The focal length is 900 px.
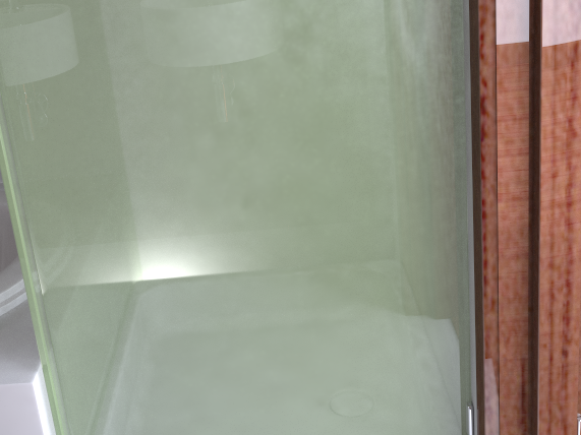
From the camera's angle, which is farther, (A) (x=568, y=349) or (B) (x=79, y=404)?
(B) (x=79, y=404)

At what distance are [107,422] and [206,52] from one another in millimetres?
716

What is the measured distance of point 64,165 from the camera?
1451 mm

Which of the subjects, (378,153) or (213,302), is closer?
(378,153)

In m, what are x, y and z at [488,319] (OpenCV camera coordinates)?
(0.31, 0.16, 1.48)

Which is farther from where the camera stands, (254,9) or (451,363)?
(451,363)

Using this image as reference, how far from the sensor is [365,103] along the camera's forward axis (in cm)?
143

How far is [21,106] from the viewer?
1.41 m

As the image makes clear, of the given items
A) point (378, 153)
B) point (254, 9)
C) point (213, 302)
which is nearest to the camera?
point (254, 9)

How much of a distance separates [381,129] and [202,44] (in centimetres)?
31

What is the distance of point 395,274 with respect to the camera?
1549 mm

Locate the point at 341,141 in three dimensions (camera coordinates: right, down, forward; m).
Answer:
(0.08, -0.12, 1.45)

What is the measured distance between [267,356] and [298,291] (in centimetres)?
14

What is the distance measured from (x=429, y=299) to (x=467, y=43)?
0.45 m

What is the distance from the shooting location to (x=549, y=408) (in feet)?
4.95

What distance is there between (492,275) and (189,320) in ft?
1.68

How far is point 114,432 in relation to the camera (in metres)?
1.66

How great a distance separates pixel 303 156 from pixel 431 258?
283 mm

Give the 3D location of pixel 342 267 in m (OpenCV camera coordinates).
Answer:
(0.09, 0.08, 1.54)

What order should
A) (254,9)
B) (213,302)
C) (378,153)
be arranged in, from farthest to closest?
1. (213,302)
2. (378,153)
3. (254,9)

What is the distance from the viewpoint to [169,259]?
1.53 meters

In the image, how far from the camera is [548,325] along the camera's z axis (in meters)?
1.45

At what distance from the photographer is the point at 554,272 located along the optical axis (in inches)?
55.6
